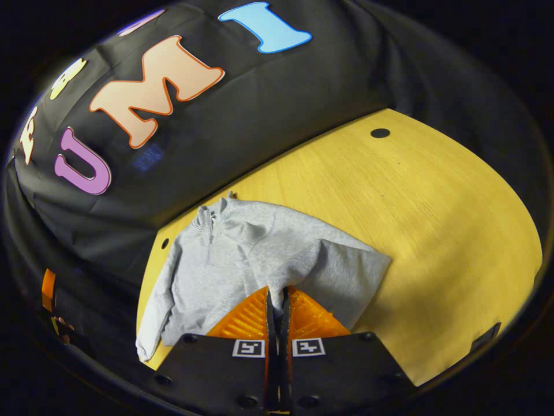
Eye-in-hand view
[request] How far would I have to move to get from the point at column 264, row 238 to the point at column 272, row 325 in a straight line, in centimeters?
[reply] About 27.4cm
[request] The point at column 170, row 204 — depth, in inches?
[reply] About 25.4in
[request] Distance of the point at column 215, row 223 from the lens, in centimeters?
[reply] About 52.8cm
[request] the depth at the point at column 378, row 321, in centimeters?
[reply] About 18.0cm
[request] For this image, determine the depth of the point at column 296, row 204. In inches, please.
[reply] About 16.4in
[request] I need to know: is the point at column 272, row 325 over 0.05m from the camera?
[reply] Yes
